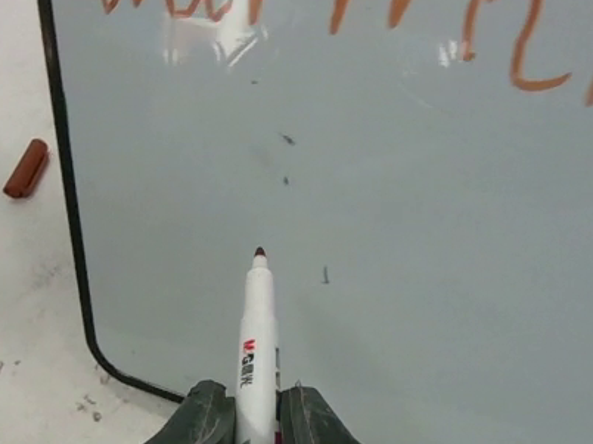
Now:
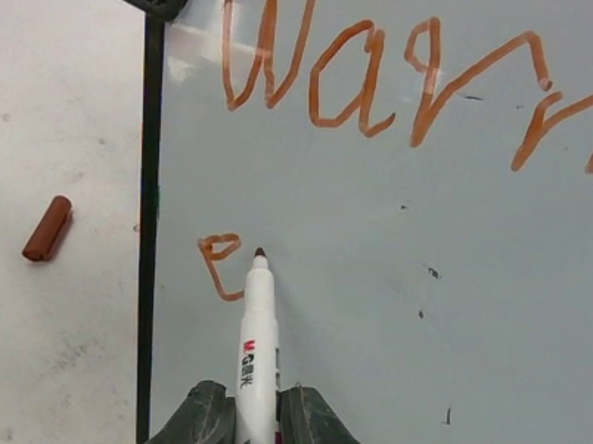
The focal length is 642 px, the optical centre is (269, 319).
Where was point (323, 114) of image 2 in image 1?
[178, 6]
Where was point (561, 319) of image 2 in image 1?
[395, 168]
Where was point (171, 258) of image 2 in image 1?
[87, 156]
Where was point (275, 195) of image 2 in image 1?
[155, 85]
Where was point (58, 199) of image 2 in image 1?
[34, 142]
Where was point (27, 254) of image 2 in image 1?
[7, 191]
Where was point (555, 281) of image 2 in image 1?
[383, 132]
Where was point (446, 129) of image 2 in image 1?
[273, 3]
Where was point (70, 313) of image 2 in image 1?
[46, 240]
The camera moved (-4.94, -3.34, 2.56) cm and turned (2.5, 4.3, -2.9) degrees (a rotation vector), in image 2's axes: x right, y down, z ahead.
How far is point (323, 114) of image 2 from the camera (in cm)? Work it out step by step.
In image 1: (178, 6)
Lens distortion: small
With the camera's turn undone = (178, 6) rotated by (-2.5, -4.3, 2.9) degrees = (146, 31)
Disparity in x = 146 − 323 = -177 px
Pixels from centre = 146 − 269 = -123 px
Depth = (focal length × move right − pixels from centre × move ahead) / disparity = (642 × (-4.94) − (-123) × 2.56) / (-177) = (-3171.48 − (-314.88)) / (-177) = -2856.6 / (-177) = 16.1 cm
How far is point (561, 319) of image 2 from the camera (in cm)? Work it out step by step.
In image 1: (395, 168)
Lens distortion: small
With the camera's turn undone = (395, 168) rotated by (-2.5, -4.3, 2.9) degrees = (351, 204)
Disparity in x = 351 − 561 = -210 px
Pixels from centre = 351 − 269 = 82 px
Depth = (focal length × move right − pixels from centre × move ahead) / disparity = (642 × (-4.94) − 82 × 2.56) / (-210) = (-3171.48 − 209.92) / (-210) = -3381.4 / (-210) = 16.1 cm
